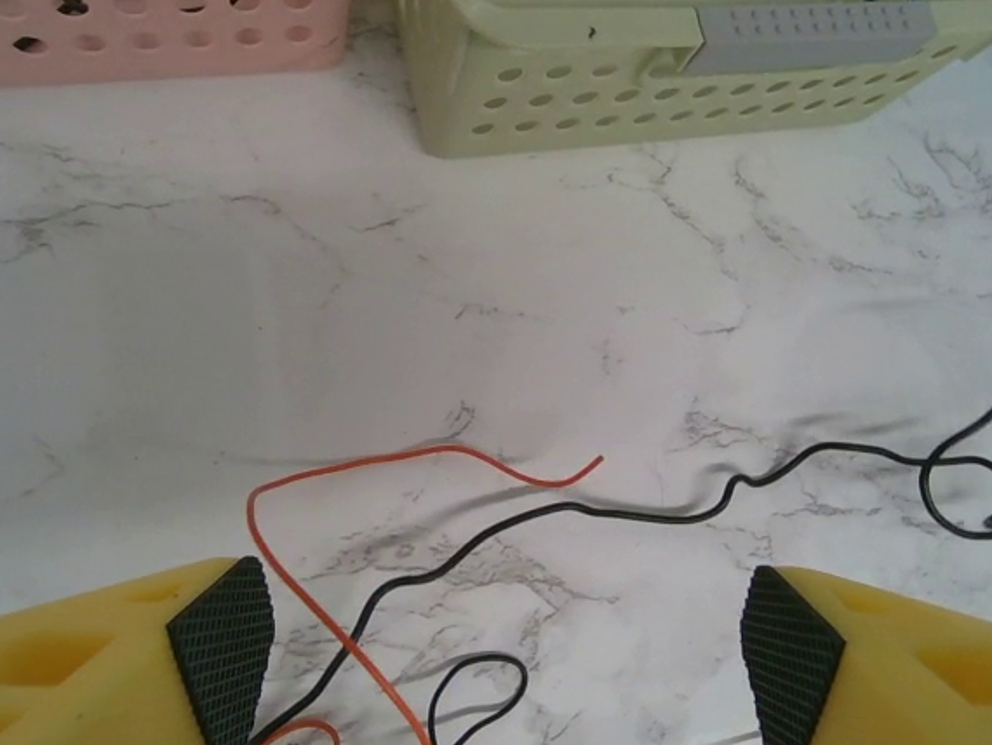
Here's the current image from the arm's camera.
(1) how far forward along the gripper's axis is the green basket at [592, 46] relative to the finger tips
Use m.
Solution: 0.11 metres
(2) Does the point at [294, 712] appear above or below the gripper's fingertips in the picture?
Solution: below
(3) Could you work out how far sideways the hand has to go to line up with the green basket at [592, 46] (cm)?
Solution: right by 2 centimetres
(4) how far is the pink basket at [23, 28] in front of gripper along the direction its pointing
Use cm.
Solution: 13 centimetres
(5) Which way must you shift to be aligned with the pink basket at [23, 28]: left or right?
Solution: left
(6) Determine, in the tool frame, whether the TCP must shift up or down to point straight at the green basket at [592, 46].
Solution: up
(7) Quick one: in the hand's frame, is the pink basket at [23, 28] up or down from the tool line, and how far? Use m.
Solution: up by 0.07 metres
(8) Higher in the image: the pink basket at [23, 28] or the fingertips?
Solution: the pink basket at [23, 28]
